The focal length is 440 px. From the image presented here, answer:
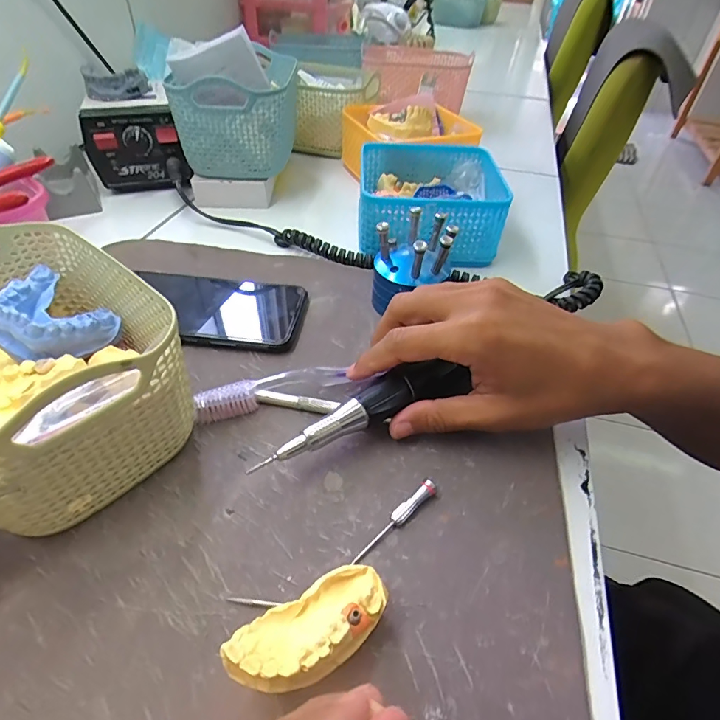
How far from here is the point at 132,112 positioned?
44.4cm

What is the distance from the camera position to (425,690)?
0.179 metres

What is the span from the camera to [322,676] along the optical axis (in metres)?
0.171

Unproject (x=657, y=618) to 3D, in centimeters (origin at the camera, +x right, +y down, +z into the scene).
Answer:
(27.5, 23.9, 41.1)

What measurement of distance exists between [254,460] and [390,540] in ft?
0.286

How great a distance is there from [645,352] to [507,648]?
6.53 inches

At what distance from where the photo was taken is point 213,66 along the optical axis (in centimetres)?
42.4

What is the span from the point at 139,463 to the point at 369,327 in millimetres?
185

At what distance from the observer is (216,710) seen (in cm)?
17.1

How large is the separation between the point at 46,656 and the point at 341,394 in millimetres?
187

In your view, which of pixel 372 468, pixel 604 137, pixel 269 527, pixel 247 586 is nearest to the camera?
pixel 247 586

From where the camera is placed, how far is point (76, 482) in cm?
19.8

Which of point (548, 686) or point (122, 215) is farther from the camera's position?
point (122, 215)

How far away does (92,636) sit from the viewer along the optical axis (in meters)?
0.187

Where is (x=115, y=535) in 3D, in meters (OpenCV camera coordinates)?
(-0.120, 0.086, 0.218)

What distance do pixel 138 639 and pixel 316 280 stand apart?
27.7cm

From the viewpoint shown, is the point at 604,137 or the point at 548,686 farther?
the point at 604,137

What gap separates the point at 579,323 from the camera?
245 millimetres

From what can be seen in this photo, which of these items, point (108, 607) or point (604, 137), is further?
point (604, 137)

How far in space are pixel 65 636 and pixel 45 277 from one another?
0.205 metres

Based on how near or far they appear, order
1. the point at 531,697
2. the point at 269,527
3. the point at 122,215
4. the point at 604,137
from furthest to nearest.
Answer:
the point at 604,137 > the point at 122,215 > the point at 269,527 > the point at 531,697

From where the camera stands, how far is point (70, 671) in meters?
0.178

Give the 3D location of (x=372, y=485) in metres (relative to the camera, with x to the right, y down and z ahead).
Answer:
(0.007, 0.069, 0.245)
